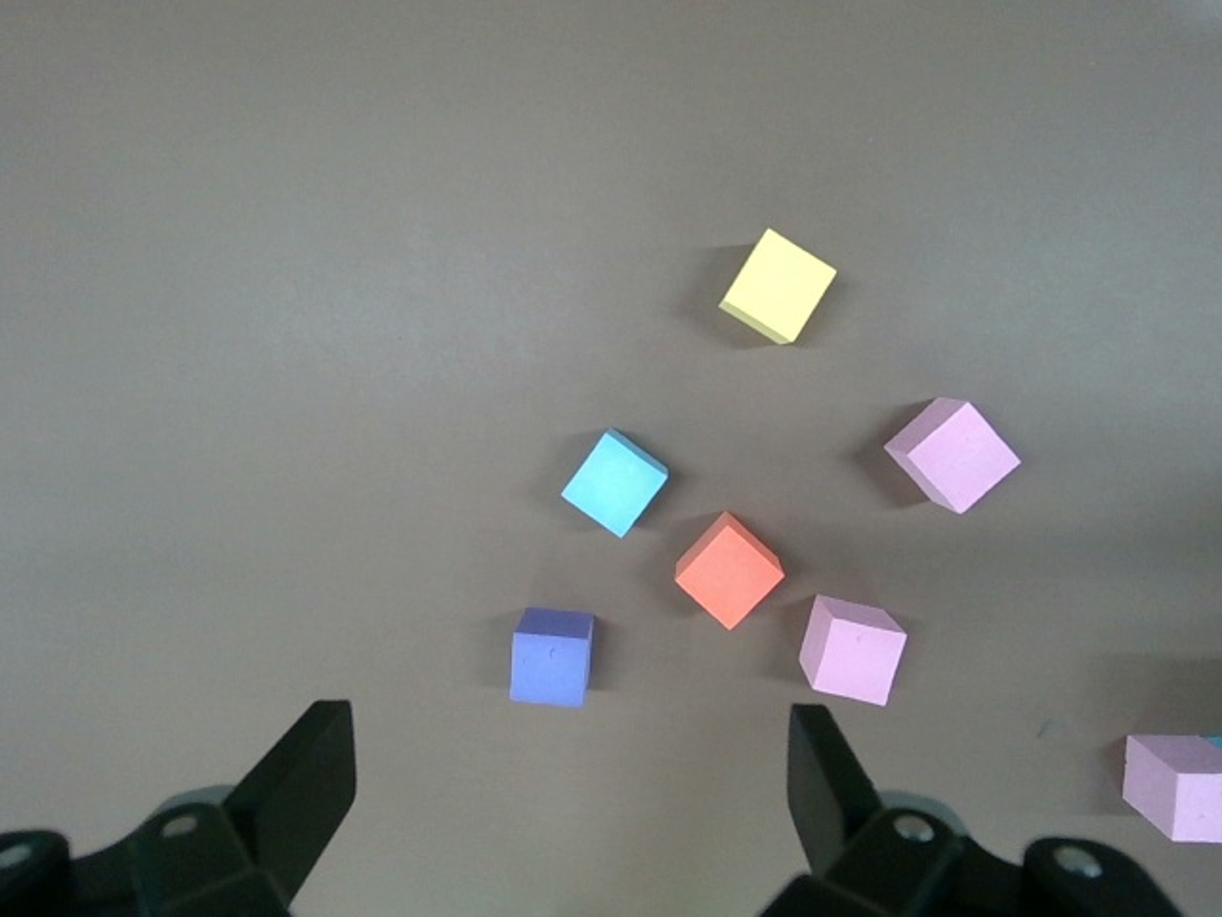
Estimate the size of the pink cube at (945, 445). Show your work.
Real span ≈ 7.5 cm
Opposite edges: (919, 416), (986, 490)
Span in the image = √((986 − 919)² + (490 − 416)²) = 100 px
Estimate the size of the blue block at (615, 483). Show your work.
Real span ≈ 6.4 cm
Opposite edges: (592, 516), (640, 449)
Span in the image = √((640 − 592)² + (516 − 449)²) = 82 px
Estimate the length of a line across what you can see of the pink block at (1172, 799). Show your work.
Real span ≈ 8.3 cm
Opposite edges: (1172, 736), (1172, 839)
Span in the image = 839 − 736 = 103 px
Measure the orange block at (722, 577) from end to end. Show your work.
Real span ≈ 6.7 cm
Opposite edges: (700, 602), (758, 539)
Span in the image = √((758 − 700)² + (602 − 539)²) = 86 px
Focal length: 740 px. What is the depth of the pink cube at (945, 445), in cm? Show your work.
Distance from the camera = focal length × real span ÷ span in the image = 740 × 7.5 ÷ 100 = 55.5 cm
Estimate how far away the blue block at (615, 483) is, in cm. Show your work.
Distance from the camera = focal length × real span ÷ span in the image = 740 × 6.4 ÷ 82 = 57.8 cm
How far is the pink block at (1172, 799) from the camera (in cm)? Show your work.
Distance from the camera = focal length × real span ÷ span in the image = 740 × 8.3 ÷ 103 = 59.6 cm
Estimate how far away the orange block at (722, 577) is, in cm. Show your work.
Distance from the camera = focal length × real span ÷ span in the image = 740 × 6.7 ÷ 86 = 57.7 cm
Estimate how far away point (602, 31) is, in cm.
58.3
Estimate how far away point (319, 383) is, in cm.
63.6
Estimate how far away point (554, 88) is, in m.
0.592
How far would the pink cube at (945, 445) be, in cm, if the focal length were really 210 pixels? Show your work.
Distance from the camera = focal length × real span ÷ span in the image = 210 × 7.5 ÷ 100 = 15.8 cm
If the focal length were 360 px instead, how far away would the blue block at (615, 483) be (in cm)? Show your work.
Distance from the camera = focal length × real span ÷ span in the image = 360 × 6.4 ÷ 82 = 28.1 cm
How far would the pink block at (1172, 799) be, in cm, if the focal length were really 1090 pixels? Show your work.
Distance from the camera = focal length × real span ÷ span in the image = 1090 × 8.3 ÷ 103 = 87.8 cm
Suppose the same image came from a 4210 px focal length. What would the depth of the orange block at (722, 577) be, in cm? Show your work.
Distance from the camera = focal length × real span ÷ span in the image = 4210 × 6.7 ÷ 86 = 328.0 cm
